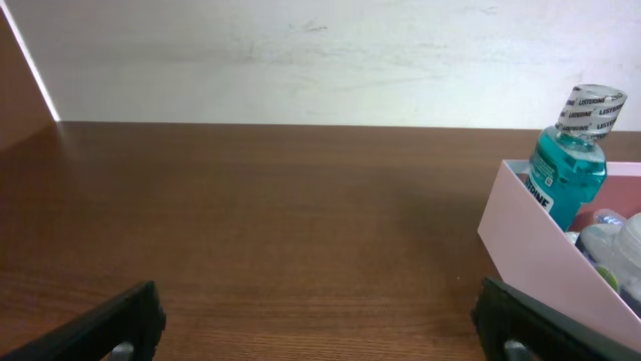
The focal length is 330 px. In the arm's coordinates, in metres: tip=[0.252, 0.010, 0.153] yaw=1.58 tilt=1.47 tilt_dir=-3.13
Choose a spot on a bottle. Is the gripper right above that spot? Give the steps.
Bottle: at (571, 171)
Spot straight below the gripper: below the picture
Offset right in the picture ≈ 0.184 m
Offset up in the picture ≈ 0.142 m
Picture right, in the arm's axes = (cos(yaw), sin(yaw)) = (cos(1.58), sin(1.58)) = (-0.009, 1.000)
Picture up, in the arm's axes = (-sin(yaw), cos(yaw)) = (-1.000, -0.009)
Move = offset right × picture right + offset up × picture up = 0.184 × (-0.009, 1.000) + 0.142 × (-1.000, -0.009) = (-0.144, 0.183) m
New position = tip + move = (0.252, 0.010) + (-0.144, 0.183) = (0.108, 0.193) m
Length of the move = √((-0.144)² + 0.183²) = 0.233 m
Lined up (within 0.02 m)? 0.233 ≥ 0.02, so no
